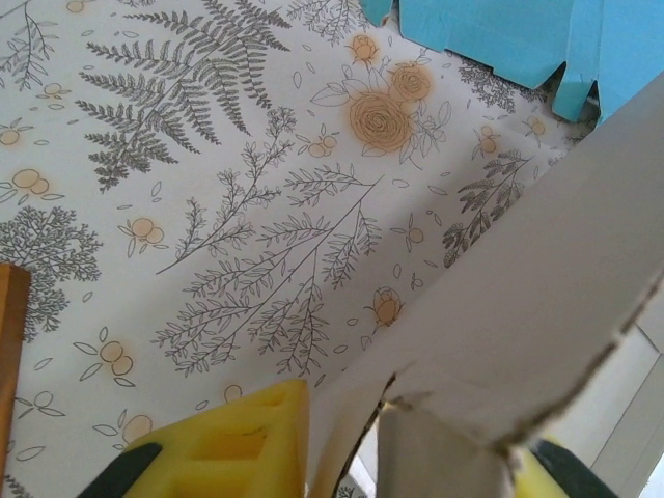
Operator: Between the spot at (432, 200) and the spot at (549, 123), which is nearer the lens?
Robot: the spot at (432, 200)
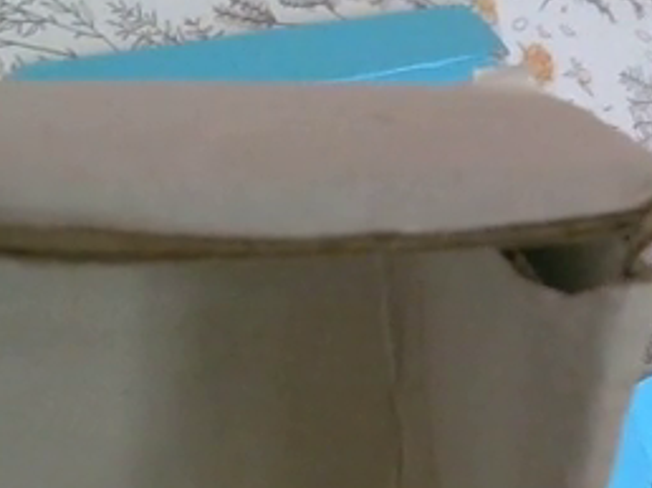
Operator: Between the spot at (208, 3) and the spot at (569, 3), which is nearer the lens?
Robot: the spot at (208, 3)
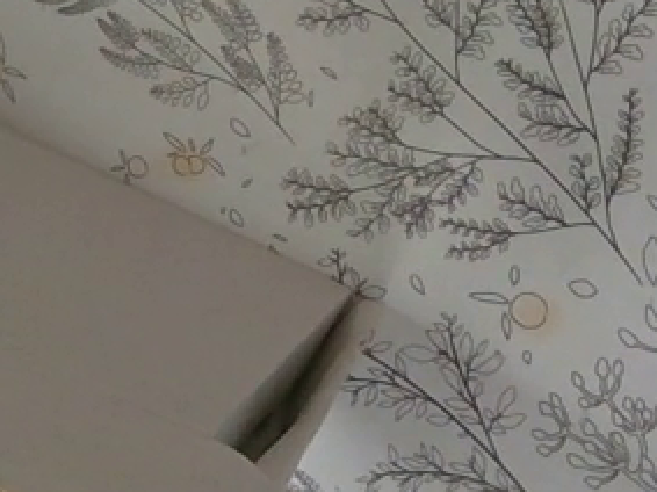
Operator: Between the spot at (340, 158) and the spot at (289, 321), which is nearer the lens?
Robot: the spot at (289, 321)
